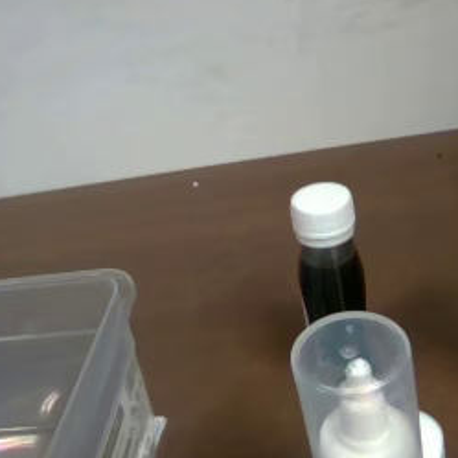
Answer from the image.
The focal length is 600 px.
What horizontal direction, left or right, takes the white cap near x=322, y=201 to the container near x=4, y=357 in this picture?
Left.

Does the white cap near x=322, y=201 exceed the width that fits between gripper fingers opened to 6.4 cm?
No.

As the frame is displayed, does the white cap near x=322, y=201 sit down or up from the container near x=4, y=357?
Up.

